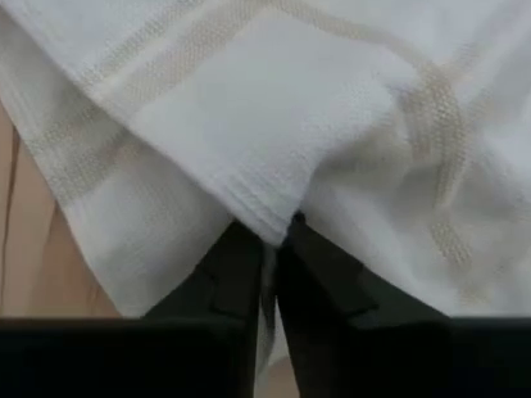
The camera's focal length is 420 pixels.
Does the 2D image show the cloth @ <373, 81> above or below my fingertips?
Above.
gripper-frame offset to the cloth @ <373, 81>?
Right by 2.9 centimetres / up by 3.9 centimetres / forward by 1.3 centimetres.
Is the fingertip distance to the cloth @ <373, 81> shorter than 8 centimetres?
Yes.
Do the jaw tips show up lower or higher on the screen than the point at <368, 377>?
Higher.
